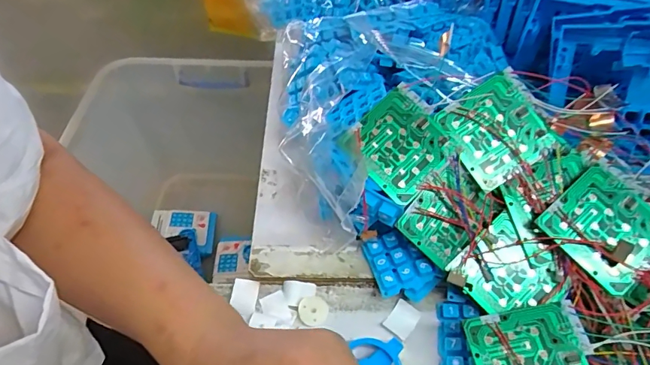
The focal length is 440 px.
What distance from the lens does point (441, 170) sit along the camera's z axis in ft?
1.088

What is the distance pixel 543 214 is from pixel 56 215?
13.31 inches

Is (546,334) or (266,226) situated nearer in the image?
(546,334)

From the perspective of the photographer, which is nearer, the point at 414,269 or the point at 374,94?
the point at 414,269

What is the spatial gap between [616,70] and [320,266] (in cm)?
30.4

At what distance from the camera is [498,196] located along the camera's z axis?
333mm

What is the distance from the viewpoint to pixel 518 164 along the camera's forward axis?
330 millimetres

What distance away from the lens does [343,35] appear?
16.25 inches

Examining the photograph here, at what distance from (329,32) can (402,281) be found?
24.4cm

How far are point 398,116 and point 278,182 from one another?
0.131 metres

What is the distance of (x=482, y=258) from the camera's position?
32.2 centimetres

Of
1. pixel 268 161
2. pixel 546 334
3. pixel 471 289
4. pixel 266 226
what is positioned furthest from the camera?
pixel 268 161

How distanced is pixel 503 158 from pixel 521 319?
117 millimetres

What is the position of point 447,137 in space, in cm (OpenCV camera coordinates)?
(9.4, -3.5, 33.5)

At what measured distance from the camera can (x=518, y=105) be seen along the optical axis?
33.8 cm

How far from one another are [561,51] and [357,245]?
0.804 feet

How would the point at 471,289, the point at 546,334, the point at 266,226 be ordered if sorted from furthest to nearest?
the point at 266,226, the point at 471,289, the point at 546,334

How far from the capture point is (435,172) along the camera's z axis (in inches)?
13.01

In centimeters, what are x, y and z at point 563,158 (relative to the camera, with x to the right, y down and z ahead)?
(18.2, -1.9, 33.2)

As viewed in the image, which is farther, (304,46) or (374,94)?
(304,46)

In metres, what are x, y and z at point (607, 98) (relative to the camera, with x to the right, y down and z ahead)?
(0.218, -0.065, 0.336)

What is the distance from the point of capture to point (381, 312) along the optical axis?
0.344m

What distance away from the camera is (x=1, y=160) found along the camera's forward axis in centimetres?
24.7
